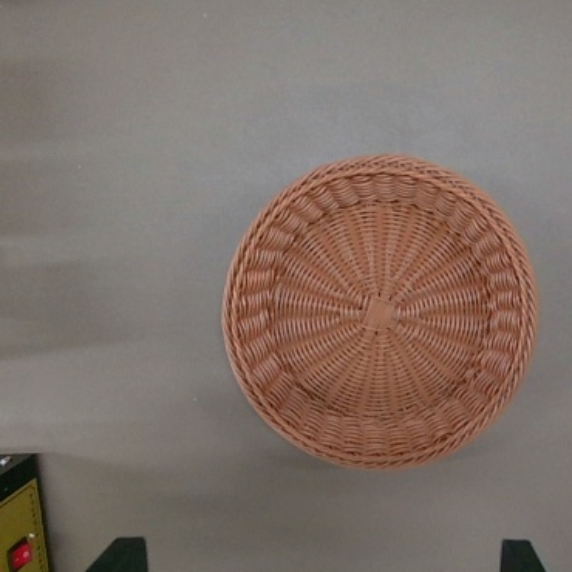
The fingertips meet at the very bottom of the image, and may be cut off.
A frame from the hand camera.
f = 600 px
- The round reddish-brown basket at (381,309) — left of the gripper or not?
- Nope.
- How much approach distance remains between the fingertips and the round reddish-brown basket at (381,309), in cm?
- Around 44.6 cm.
